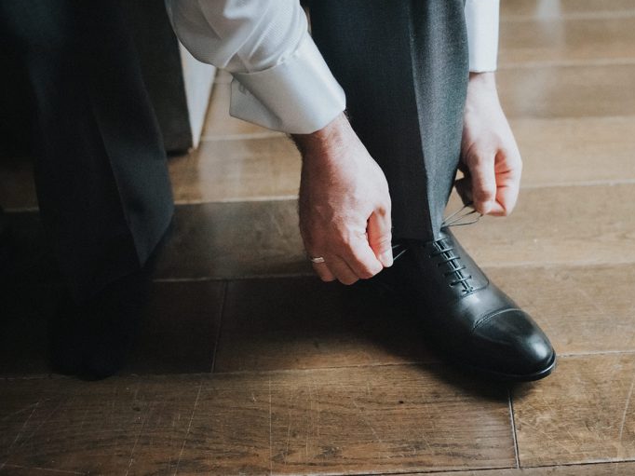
### distance camera the shoe toe cap
[meters]
1.28 m

### how wide the black oxford shoe located at (468, 312) is? [meters]
0.09 m

### Let's figure out how wide the shoe toe cap is. [meters]
0.09 m

### What length does the shirt cuff located at (290, 93) have? [meters]
0.11 m

